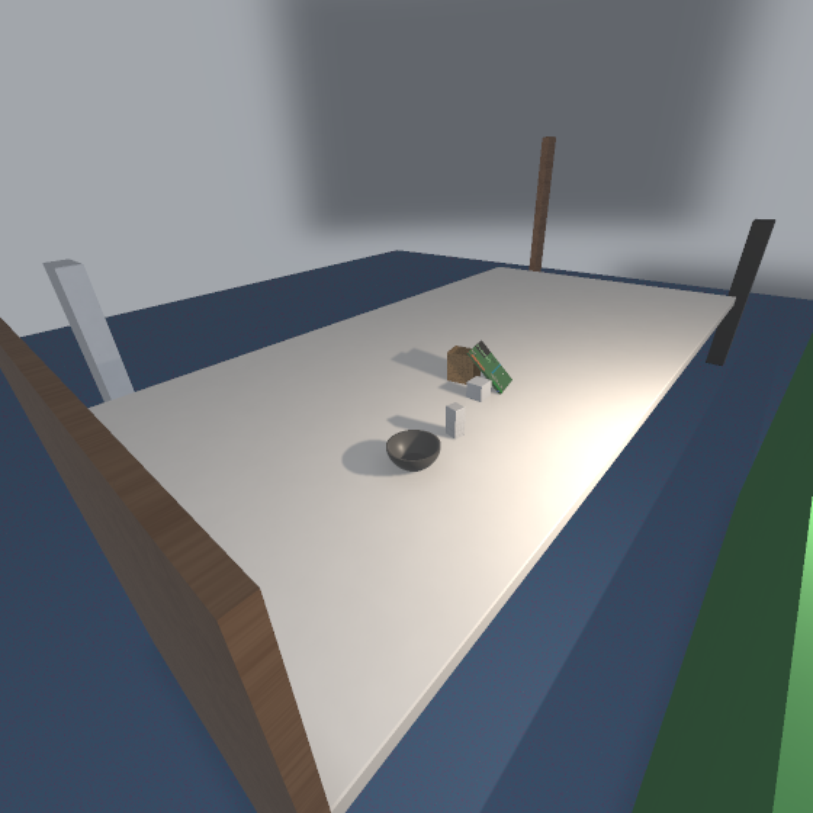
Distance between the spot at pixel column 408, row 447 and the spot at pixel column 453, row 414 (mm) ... 98 mm
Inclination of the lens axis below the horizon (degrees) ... 30 deg
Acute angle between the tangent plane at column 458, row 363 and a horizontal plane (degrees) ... 90 deg
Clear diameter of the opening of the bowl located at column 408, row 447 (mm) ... 84 mm
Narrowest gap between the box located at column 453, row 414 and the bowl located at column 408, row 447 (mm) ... 53 mm
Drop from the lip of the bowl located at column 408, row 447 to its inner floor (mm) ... 34 mm
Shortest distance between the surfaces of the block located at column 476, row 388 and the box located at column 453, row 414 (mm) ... 117 mm
